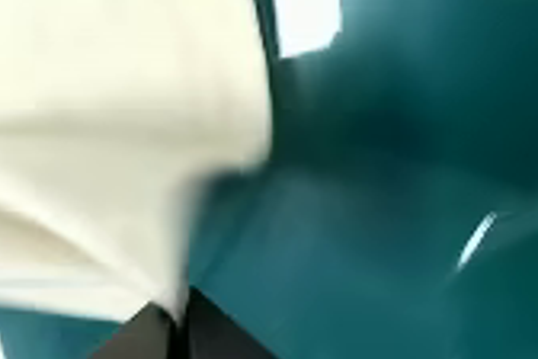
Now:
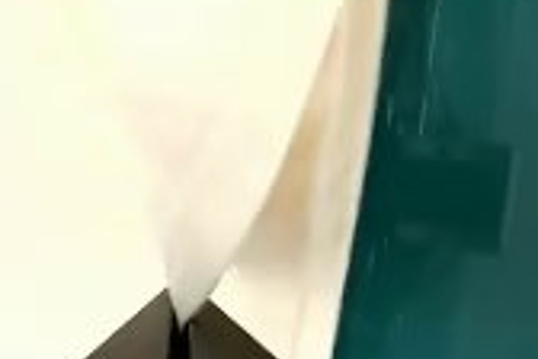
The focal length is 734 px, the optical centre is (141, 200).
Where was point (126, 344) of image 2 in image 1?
on the gripper
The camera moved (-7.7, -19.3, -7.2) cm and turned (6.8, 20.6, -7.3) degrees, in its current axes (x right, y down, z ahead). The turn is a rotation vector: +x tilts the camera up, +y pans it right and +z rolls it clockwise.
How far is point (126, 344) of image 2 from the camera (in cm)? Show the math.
Match in image 1: it moves with the camera, so can't triangulate
Estimated depth ≈ 13.4 cm
